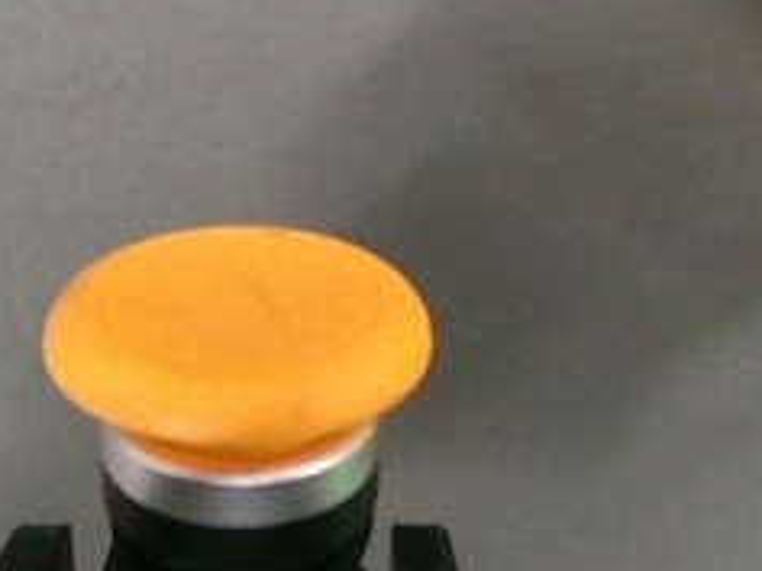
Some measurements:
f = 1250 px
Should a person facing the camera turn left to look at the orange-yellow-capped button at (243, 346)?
no
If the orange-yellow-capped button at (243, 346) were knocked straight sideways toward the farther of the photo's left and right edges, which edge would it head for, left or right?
right
